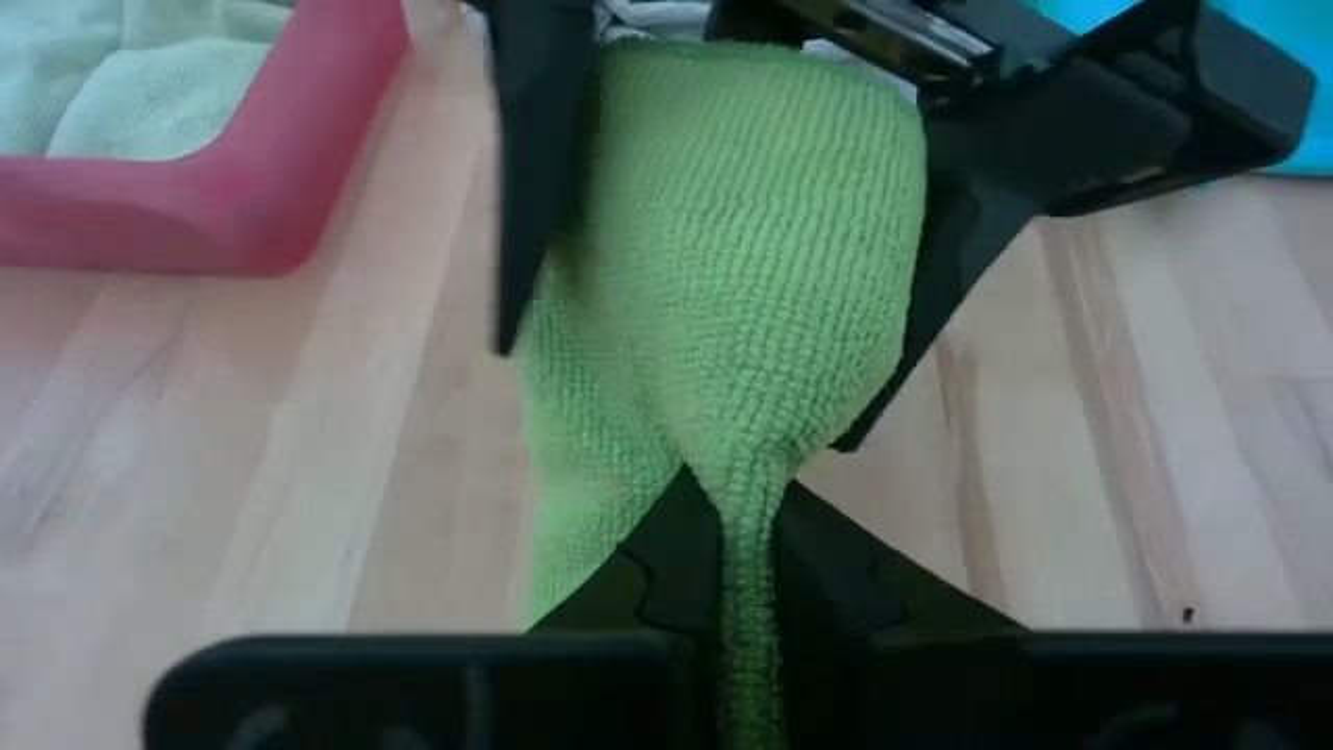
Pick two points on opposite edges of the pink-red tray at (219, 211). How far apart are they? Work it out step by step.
Physical size ≈ 15.8 cm
Opposite edges: (44, 265), (386, 87)
Size in the image = √((386 - 44)² + (265 - 87)²) = 386 px
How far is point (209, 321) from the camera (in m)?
0.261
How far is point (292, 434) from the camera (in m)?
0.236
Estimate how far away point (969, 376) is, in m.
0.237
